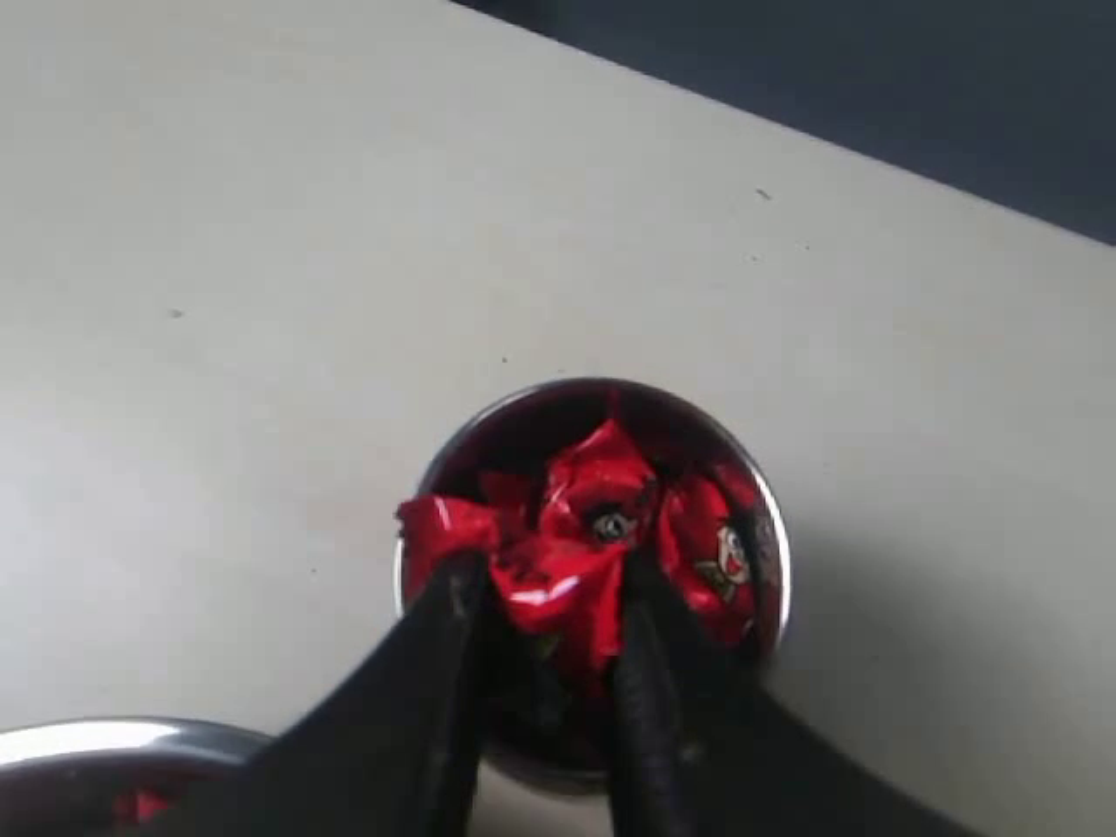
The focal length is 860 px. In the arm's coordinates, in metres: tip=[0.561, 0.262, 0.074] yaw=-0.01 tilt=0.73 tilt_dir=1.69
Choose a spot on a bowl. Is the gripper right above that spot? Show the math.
Bowl: at (529, 426)
Spot straight below the gripper: (550, 608)
Error right in the picture: about -0.006 m
Error up in the picture: about 0.033 m
Picture right, in the arm's axes = (cos(yaw), sin(yaw)) = (cos(-0.01), sin(-0.01)) = (1.000, -0.010)
Picture up, in the arm's axes = (-sin(yaw), cos(yaw)) = (0.010, 1.000)
Move = error right * picture right + error up * picture up = -0.006 * (1.000, -0.010) + 0.033 * (0.010, 1.000) = (-0.006, 0.033) m
Goal = tip + move = (0.561, 0.262) + (-0.006, 0.033) = (0.555, 0.295) m
Length of the move = sqrt((-0.006)^2 + 0.033^2) = 0.034 m
Lined up (within 0.02 m)? 0.034 >= 0.02, so no
